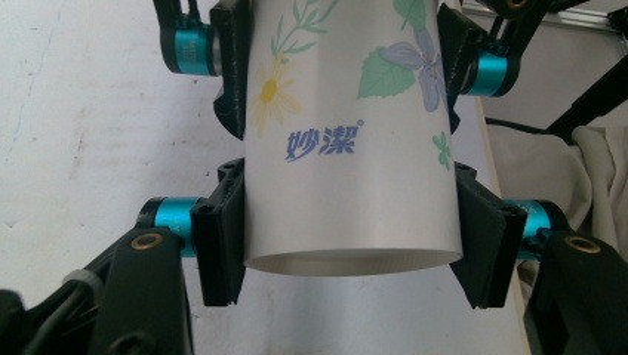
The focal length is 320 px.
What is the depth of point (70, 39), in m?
0.22
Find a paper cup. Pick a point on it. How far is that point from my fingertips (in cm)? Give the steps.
Where the fingertips would meet: at (341, 198), depth ≈ 11.4 cm
Paper cup: at (351, 203), depth ≈ 5.6 cm
Ahead = object depth - fingertip depth = 5.6 - 11.4 = -5.8 cm
Right of the fingertips ≈ -0.3 cm
Down from the fingertips ≈ -0.3 cm
Straight-line distance = √(ahead² + right² + down²) = √((-5.8)² + (-0.3)² + (-0.3)²) = 5.8 cm
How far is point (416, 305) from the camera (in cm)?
17.9
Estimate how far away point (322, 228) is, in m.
0.06
